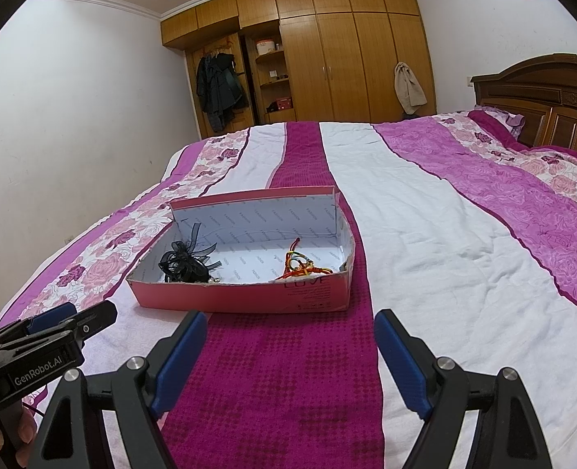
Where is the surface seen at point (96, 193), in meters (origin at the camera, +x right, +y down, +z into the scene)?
(-1.456, -0.333, 1.477)

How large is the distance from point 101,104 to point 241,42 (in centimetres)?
189.8

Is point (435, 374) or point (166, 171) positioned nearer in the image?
point (435, 374)

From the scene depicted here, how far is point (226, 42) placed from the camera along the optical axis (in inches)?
93.91

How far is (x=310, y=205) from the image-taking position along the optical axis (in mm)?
362

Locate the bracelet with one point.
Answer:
[303, 269]

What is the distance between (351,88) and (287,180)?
216.3 centimetres

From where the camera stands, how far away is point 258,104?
2795 millimetres

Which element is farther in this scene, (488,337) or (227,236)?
(227,236)

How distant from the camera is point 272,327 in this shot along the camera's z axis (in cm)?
23.9

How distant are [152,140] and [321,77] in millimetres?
1826

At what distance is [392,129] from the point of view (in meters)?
1.121

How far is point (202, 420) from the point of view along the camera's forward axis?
0.494 ft

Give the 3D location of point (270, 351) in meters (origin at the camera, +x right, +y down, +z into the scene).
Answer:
(-0.017, 0.106, 0.211)

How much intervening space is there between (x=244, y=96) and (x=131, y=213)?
2.558m

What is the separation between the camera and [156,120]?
219.0 centimetres

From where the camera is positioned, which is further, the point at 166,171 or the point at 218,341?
the point at 166,171

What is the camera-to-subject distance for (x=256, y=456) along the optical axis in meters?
0.124
